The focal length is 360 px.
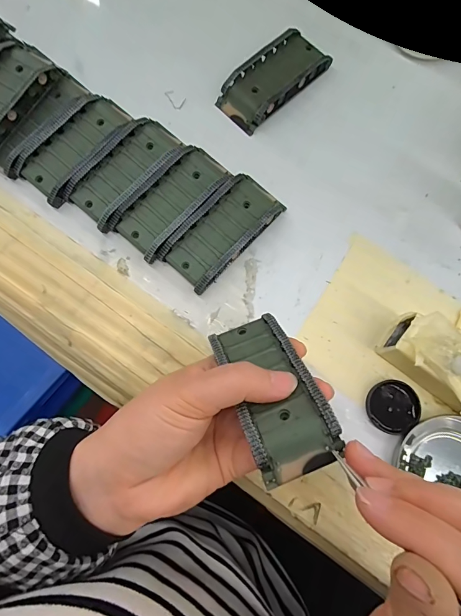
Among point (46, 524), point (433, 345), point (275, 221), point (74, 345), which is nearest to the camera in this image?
point (46, 524)

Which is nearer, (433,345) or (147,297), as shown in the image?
(433,345)

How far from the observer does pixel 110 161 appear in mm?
282

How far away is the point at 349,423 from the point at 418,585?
144mm

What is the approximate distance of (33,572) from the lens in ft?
0.623

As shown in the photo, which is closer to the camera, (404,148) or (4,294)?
(4,294)

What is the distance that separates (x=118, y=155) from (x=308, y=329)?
0.198m

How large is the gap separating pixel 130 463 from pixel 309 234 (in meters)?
0.205

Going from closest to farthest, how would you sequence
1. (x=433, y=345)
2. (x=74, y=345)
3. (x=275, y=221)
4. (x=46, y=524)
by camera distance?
(x=46, y=524), (x=433, y=345), (x=74, y=345), (x=275, y=221)

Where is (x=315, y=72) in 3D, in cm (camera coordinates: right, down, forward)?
(7.3, -20.0, 31.0)

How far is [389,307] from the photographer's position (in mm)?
273

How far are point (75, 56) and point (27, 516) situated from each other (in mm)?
355

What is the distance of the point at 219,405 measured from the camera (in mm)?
179

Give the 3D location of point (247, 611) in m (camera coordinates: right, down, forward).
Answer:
(0.012, 0.205, 0.246)

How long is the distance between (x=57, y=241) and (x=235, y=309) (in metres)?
0.145

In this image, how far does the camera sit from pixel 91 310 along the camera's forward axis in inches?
10.26

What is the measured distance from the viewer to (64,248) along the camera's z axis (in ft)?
0.903

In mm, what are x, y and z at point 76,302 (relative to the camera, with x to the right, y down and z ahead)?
(-111, -4, 262)

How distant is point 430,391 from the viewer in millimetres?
261

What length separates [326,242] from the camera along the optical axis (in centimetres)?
28.4

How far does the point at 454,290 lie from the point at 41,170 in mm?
332

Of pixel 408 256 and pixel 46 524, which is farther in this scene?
pixel 408 256

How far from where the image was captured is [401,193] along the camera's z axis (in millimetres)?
296
